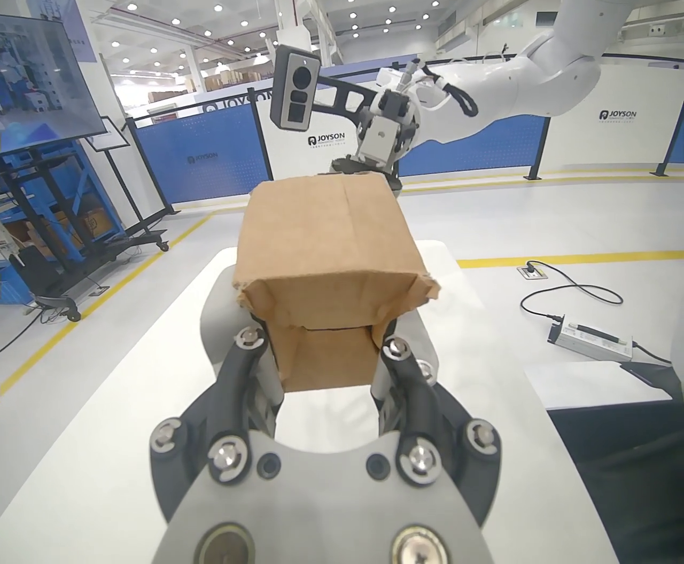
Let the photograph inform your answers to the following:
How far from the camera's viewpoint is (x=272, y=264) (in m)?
0.093

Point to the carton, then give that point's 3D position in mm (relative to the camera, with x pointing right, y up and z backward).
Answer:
[321, 239], at (-2, 18, -99)

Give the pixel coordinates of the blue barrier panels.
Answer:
[215,155]

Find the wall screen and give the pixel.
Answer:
[47,81]

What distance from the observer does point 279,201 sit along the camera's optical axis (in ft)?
0.383

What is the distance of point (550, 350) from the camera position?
39.98 inches

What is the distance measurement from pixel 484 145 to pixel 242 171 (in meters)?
2.721

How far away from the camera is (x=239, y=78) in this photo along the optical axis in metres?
3.771

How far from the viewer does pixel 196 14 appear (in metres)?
3.798

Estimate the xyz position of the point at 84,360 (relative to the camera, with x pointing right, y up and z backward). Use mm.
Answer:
(-1279, -386, -1275)

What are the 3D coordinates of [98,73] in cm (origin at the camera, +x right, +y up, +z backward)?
(-228.0, 213.0, -227.9)

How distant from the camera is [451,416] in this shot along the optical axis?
7.6 cm

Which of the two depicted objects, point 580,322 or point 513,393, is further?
point 580,322

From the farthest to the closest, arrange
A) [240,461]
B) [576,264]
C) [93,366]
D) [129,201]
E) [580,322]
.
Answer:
1. [129,201]
2. [576,264]
3. [93,366]
4. [580,322]
5. [240,461]

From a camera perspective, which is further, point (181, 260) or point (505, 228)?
point (181, 260)

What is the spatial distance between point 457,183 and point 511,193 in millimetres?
614

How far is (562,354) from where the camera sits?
987mm

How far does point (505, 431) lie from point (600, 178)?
3647 mm

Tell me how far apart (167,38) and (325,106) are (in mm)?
5737

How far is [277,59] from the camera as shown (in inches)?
8.82
